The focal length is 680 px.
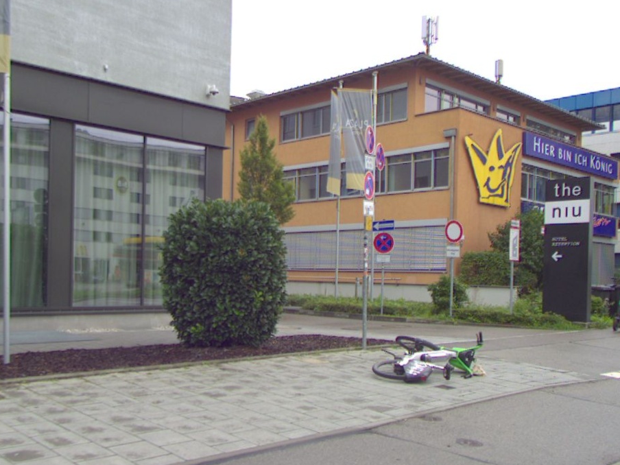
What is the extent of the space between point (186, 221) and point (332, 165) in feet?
37.3

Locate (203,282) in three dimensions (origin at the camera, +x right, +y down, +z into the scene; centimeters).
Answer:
(-159, 71, 994)

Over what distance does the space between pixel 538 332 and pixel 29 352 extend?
10.4 meters

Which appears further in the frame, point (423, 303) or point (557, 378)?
point (423, 303)

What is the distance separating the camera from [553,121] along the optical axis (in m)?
40.2

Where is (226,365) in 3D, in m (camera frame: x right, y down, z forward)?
(-1.04, 1.59, 8.33)

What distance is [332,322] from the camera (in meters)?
17.4

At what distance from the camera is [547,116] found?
130ft

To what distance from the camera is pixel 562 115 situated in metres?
41.0

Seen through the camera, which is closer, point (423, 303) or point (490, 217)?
point (423, 303)

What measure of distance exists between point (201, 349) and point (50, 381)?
10.2 ft

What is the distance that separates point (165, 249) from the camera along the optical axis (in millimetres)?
10250

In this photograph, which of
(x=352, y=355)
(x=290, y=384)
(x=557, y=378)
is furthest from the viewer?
(x=352, y=355)

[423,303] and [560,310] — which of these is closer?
[560,310]

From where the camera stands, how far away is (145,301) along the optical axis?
14.4 meters

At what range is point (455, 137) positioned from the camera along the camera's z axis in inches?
1152

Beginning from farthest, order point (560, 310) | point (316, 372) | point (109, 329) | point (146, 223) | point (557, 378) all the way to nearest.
point (560, 310)
point (146, 223)
point (109, 329)
point (557, 378)
point (316, 372)

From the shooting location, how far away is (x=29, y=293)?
15.8 meters

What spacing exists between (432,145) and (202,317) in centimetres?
2157

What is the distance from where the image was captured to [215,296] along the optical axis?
391 inches

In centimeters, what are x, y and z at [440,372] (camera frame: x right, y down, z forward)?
(161, 170, 878)

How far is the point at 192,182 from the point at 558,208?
946 centimetres

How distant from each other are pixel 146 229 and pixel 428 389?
8455 mm
